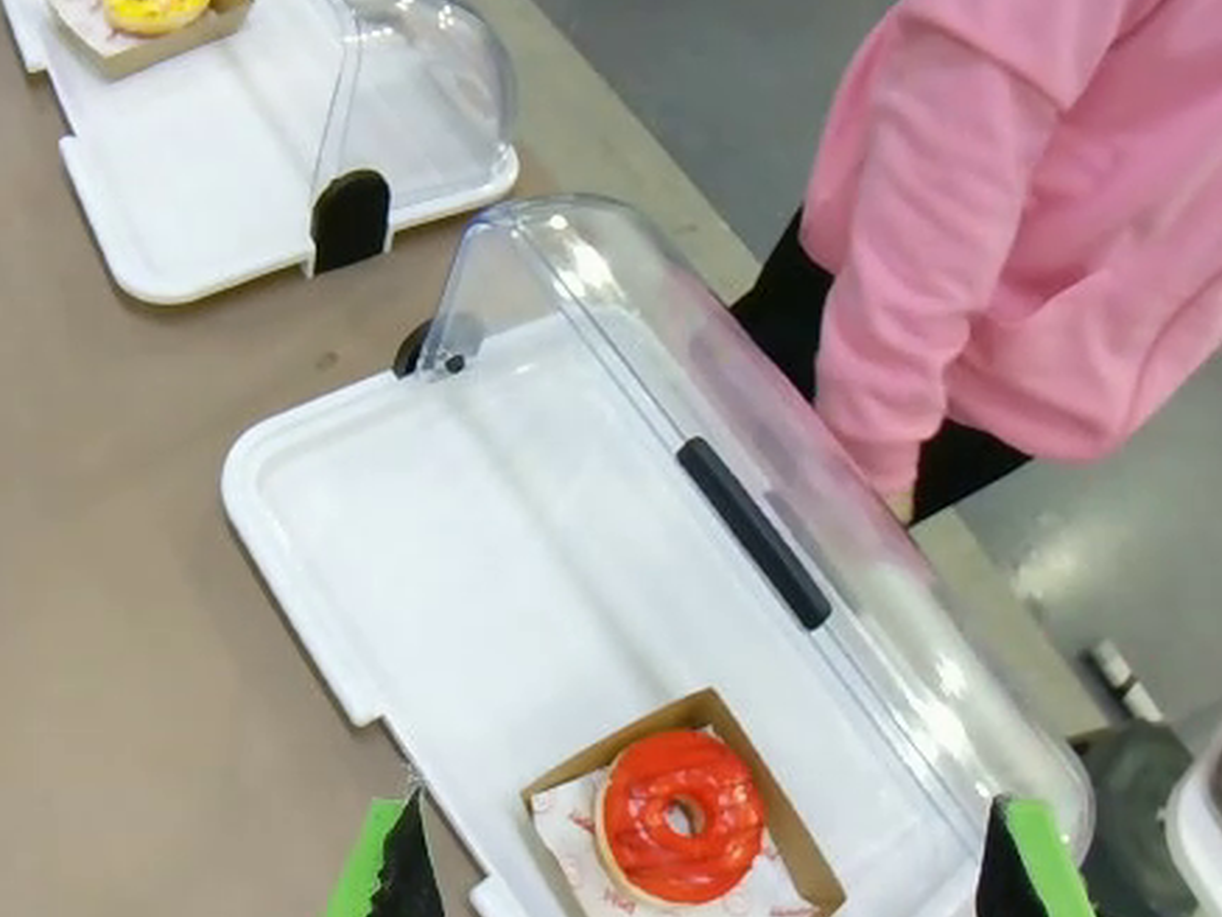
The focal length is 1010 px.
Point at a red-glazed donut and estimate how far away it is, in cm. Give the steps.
Location: (680, 778)
Opposite edges: (679, 731), (679, 901)
Apparent size = 901 − 731 = 170 px
Physical size ≈ 9.0 cm
Distance = focal length × physical size ÷ apparent size = 1010 × 9.0 ÷ 170 = 53.5 cm
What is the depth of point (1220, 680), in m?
2.220
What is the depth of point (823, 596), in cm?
40.6
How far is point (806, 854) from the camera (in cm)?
53.9
